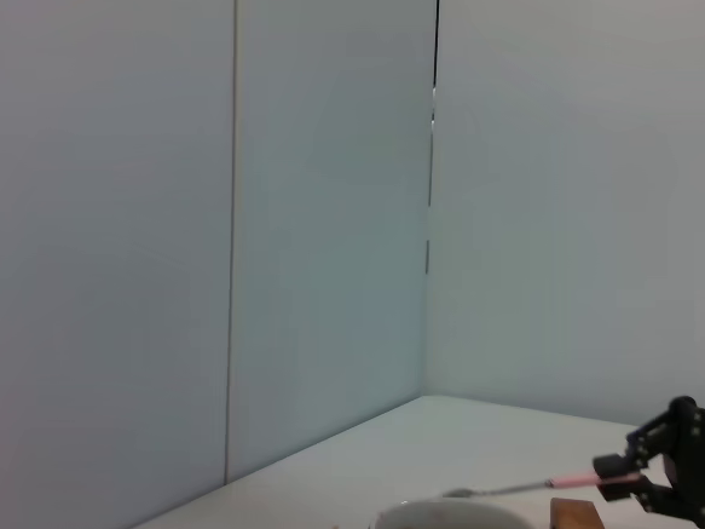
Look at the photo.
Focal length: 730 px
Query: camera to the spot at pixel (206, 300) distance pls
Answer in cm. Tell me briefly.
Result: Estimated at 58.2 cm.
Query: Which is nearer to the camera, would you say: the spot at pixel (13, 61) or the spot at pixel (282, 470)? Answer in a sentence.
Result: The spot at pixel (13, 61) is nearer the lens.
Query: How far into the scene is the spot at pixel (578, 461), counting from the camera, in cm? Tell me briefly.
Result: 70.6 cm.
